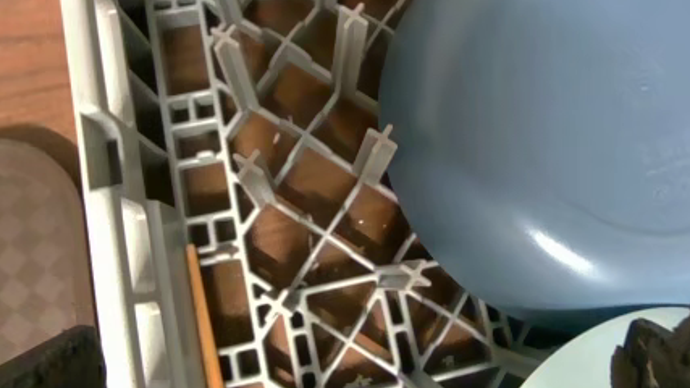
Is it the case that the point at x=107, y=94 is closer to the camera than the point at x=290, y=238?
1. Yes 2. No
1. Yes
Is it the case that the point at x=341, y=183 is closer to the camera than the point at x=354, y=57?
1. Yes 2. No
2. No
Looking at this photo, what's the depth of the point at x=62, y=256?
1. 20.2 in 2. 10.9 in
2. 10.9 in
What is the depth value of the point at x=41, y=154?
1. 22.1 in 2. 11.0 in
2. 11.0 in
